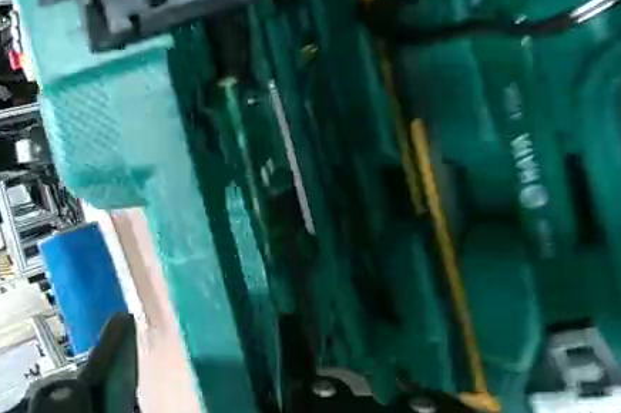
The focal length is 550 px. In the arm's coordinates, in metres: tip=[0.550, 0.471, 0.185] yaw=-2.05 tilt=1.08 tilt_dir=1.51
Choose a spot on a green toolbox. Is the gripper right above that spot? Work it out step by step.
Green toolbox: pixel (376, 111)
Going straight down, the gripper lands at: (524, 195)
Offset right in the image ≈ -0.084 m
Offset up in the image ≈ 0.005 m
Image right, in the arm's axes = (cos(yaw), sin(yaw)) = (cos(-2.05), sin(-2.05)) = (-0.461, -0.887)
Image up, in the arm's axes = (-sin(yaw), cos(yaw)) = (0.887, -0.461)
Move = offset right × image right + offset up × image up = -0.084 × (-0.461, -0.887) + 0.005 × (0.887, -0.461) = (0.043, 0.072) m
Target = tip + move = (0.550, 0.471) + (0.043, 0.072) = (0.593, 0.543) m
Distance to move = √(0.043² + 0.072²) = 0.084 m
Lined up (within 0.02 m)? 0.084 ≥ 0.02, so no
